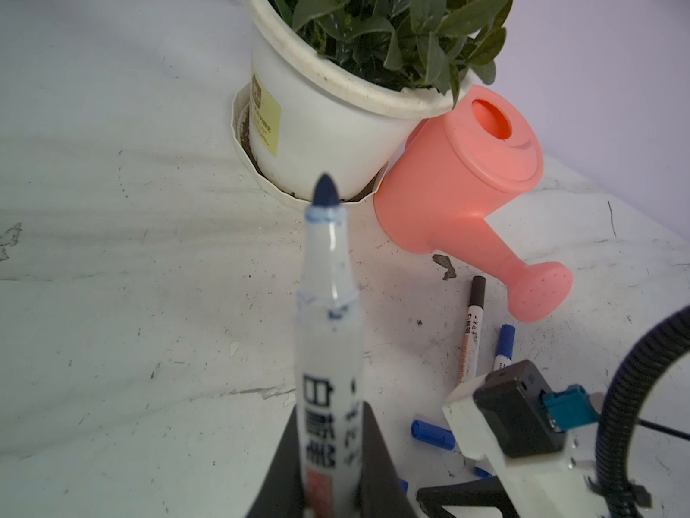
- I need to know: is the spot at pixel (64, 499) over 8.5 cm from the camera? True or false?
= True
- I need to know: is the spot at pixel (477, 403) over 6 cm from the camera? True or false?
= True
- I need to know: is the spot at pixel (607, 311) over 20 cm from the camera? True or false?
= True
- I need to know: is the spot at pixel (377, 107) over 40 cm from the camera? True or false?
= False
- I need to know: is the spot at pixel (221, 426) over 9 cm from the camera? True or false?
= True
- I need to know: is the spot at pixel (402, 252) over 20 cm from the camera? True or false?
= True
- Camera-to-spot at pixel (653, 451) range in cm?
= 34.5
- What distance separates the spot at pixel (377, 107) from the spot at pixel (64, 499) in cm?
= 26.7
